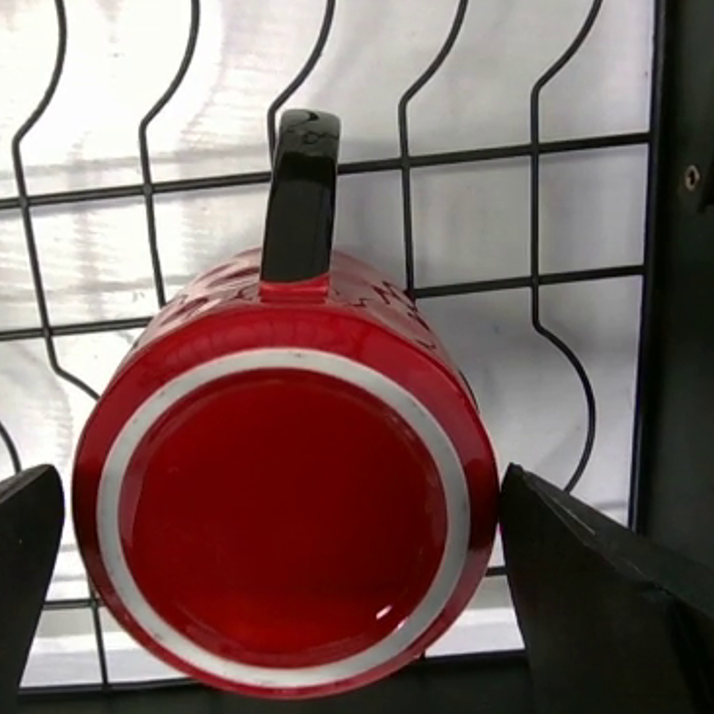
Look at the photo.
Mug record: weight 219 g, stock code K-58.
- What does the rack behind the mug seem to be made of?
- It seems to be made of thin black metal wire.
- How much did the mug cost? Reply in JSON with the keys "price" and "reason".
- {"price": null, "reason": "The photo can't show what the mug cost."}
- Estimate the straight-line distance from the gripper tips to the red mug at x=285, y=535. Give it in mm. Tell me briefly.
- The red mug at x=285, y=535 is 10 mm away.
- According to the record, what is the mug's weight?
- 219 g
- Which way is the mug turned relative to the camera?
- Its base faces the camera
